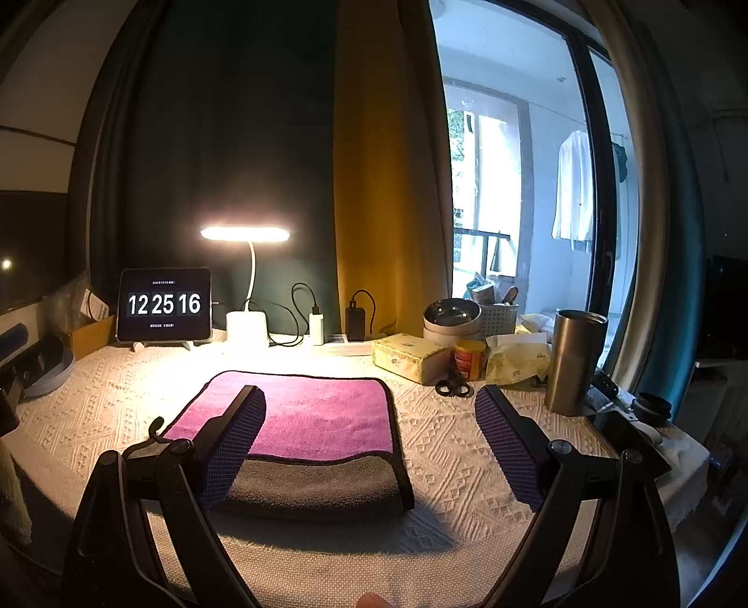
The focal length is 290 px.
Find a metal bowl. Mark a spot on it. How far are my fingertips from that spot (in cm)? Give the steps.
Where the fingertips would meet: at (373, 385), depth ≈ 12.9 cm
Metal bowl: at (453, 315), depth ≈ 59.2 cm
Forward = object depth - fingertip depth = 59.2 - 12.9 = 46.3 cm
Right of the fingertips ≈ 17.2 cm
Down from the fingertips ≈ -1.7 cm
Distance = √(forward² + right² + down²) = √(46.3² + 17.2² + (-1.7)²) = 49.4 cm
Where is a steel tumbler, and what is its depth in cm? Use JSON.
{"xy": [578, 330], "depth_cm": 32.3}
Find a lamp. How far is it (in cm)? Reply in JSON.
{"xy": [248, 326], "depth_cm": 58.5}
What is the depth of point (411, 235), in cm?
60.0
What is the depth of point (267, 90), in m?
0.50
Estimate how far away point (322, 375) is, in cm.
50.2
